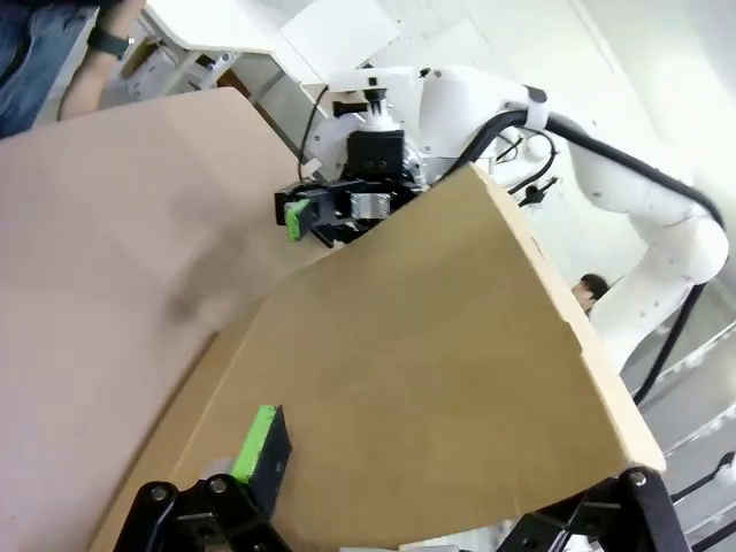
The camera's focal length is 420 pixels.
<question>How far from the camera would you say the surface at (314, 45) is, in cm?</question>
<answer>173.8 cm</answer>
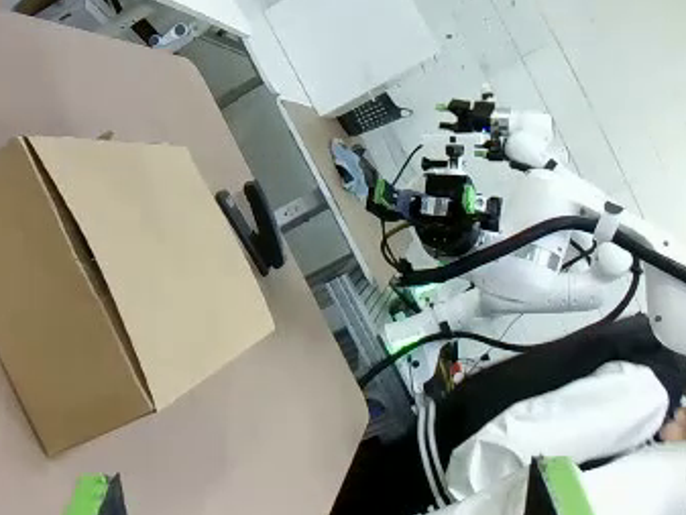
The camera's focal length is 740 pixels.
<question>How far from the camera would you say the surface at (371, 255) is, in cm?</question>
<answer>202.8 cm</answer>
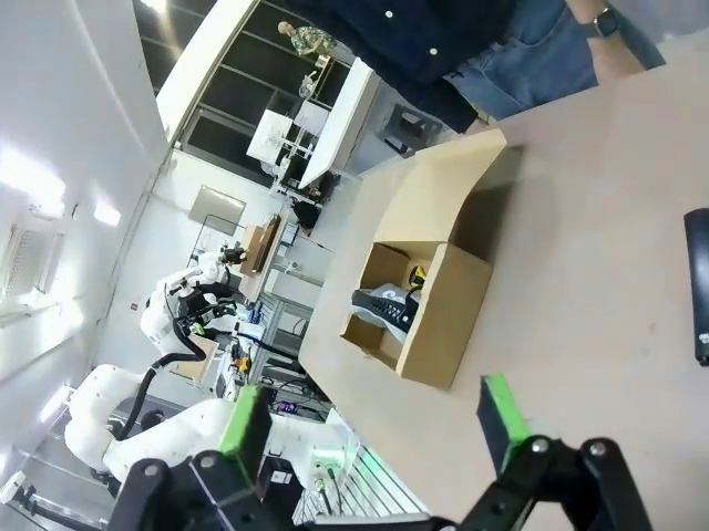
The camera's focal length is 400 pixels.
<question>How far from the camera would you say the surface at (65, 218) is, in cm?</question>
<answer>279.8 cm</answer>
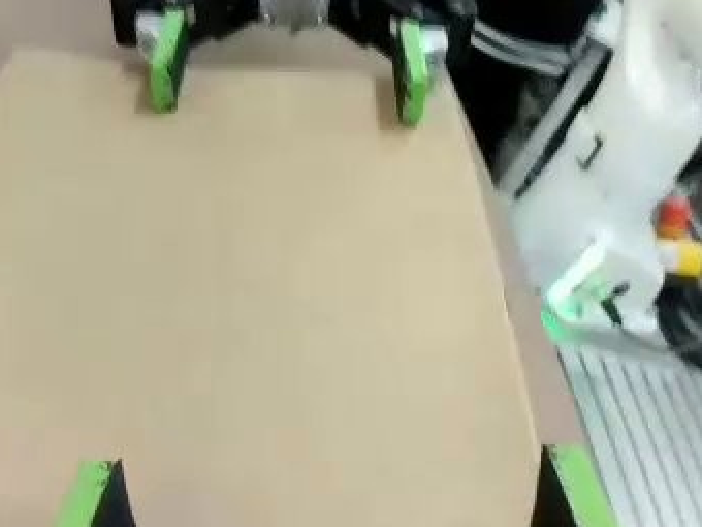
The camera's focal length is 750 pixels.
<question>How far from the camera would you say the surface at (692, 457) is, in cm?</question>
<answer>68.0 cm</answer>
